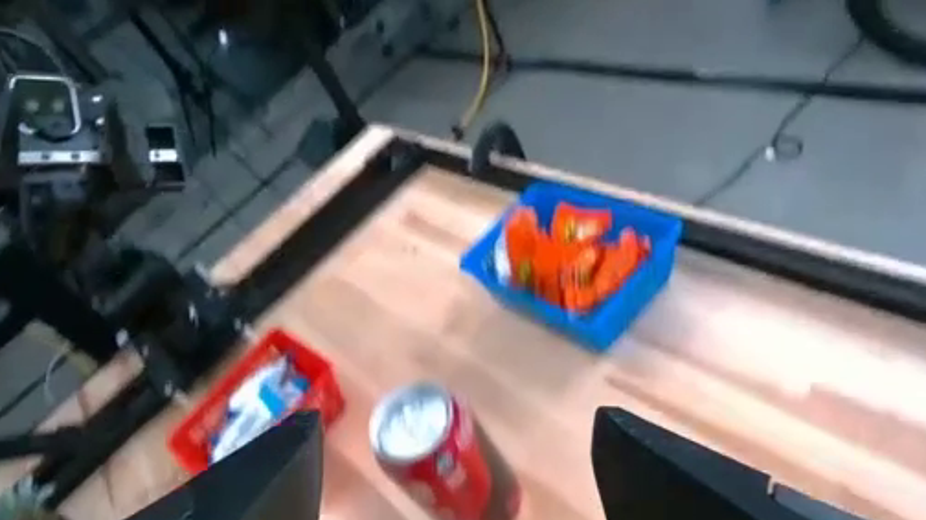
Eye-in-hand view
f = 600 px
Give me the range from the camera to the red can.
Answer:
about 34.1 cm
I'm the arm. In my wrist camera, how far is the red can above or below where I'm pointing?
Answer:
13.1 cm down
